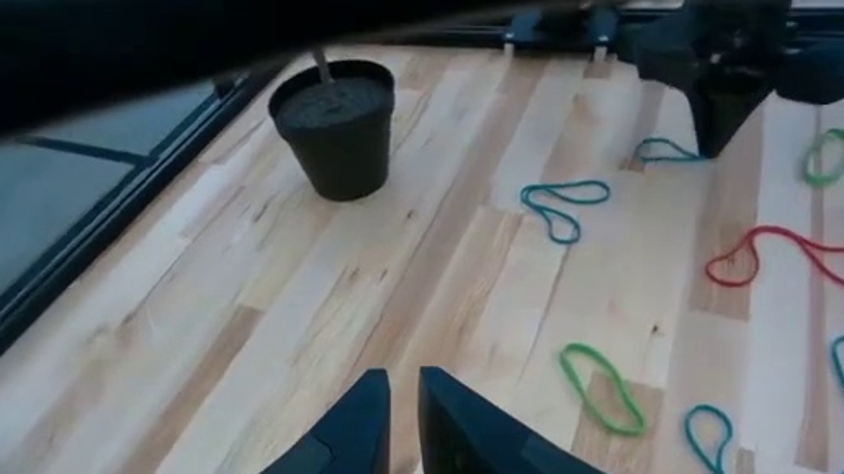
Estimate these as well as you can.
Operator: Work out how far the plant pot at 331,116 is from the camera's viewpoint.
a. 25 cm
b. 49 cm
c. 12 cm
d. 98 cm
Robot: b. 49 cm
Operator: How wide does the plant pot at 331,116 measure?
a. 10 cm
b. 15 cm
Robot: a. 10 cm
